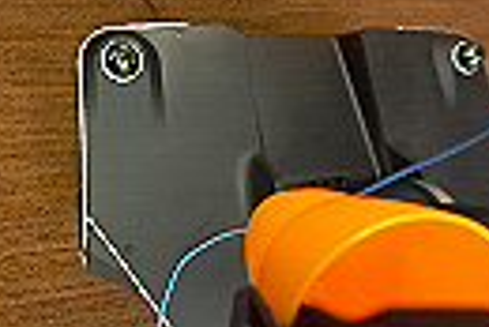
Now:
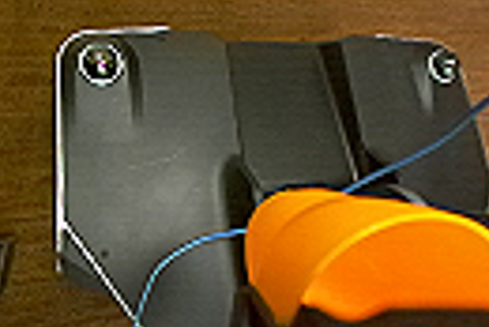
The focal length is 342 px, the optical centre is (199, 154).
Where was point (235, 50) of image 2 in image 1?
[254, 44]
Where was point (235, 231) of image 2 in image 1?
hidden
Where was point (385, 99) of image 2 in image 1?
[407, 92]
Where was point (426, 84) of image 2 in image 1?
[449, 76]
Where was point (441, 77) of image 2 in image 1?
[465, 69]
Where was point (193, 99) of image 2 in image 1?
[214, 95]
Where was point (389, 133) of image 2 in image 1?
[410, 127]
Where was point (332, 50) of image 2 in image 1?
[351, 42]
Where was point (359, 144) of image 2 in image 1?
[381, 142]
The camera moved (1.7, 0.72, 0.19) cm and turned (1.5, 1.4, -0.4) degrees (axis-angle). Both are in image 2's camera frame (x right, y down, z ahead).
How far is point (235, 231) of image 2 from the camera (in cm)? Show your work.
Match in image 1: hidden, so can't triangulate
Depth by eye ≈ 41.6 cm
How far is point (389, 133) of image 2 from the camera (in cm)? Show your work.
Match in image 1: (410, 127)
Lens distortion: small
With the camera's turn undone = (410, 127) rotated by (-1.5, -1.4, 0.4) degrees = (398, 138)
Shift in x = 398 − 389 = 9 px, too small to triangulate
Depth by eye ≈ 51.8 cm
